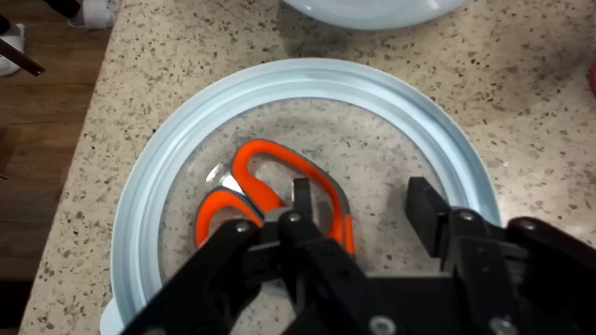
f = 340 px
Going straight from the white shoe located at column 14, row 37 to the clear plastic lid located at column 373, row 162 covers 1753 millimeters.
